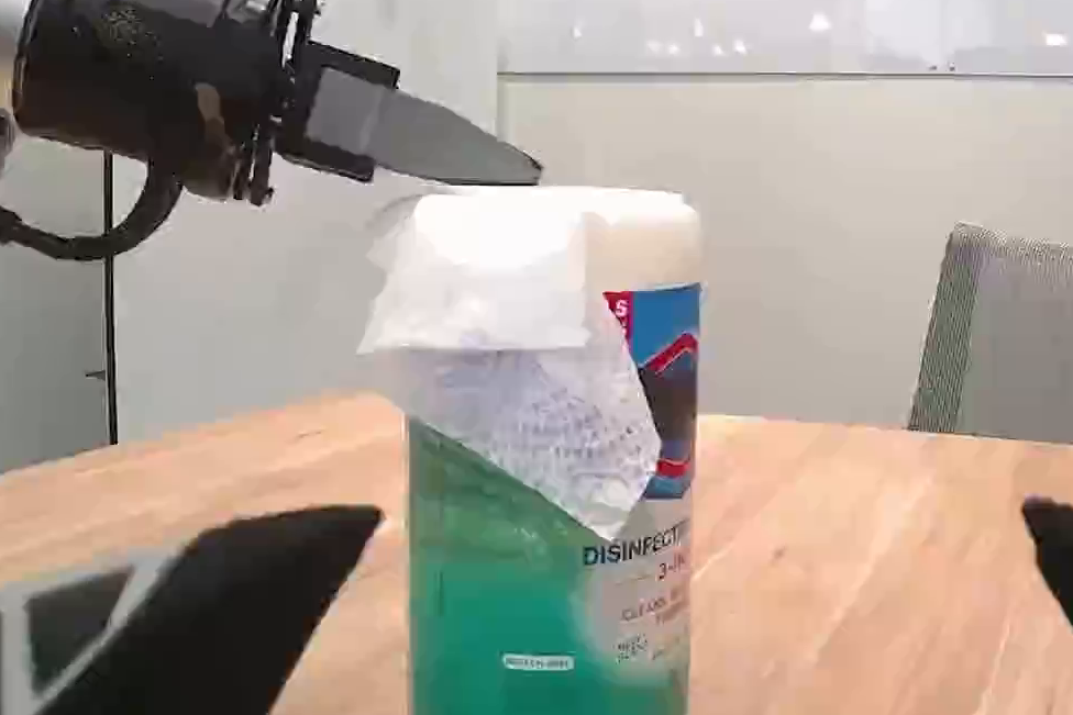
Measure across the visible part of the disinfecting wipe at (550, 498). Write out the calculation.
Real size: about 9.7 cm
Opposite edges: (409, 495), (691, 502)
Apparent size = sqrt((691 - 409)^2 + (502 - 495)^2) = 282 px
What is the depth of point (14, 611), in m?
0.075
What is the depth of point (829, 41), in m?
2.767
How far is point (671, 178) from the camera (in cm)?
294.6
